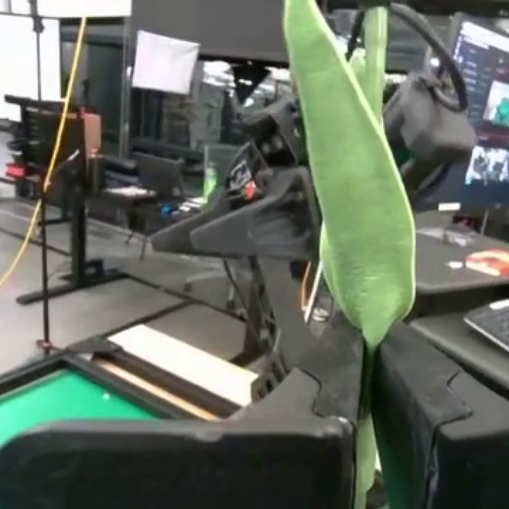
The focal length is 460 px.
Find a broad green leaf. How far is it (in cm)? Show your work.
Position in the image: (349, 185)
Endpoints: (313, 178), (395, 164)
Size in pixels = sqrt((395 - 313)^2 + (178 - 164)^2) = 83 px
Real size ≈ 1.8 cm
Depth = focal length * real size / size in pixels = 460 * 1.8 / 83 = 10.0 cm
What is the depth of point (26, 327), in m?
2.377
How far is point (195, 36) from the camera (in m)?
3.226
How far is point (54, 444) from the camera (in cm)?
3.6
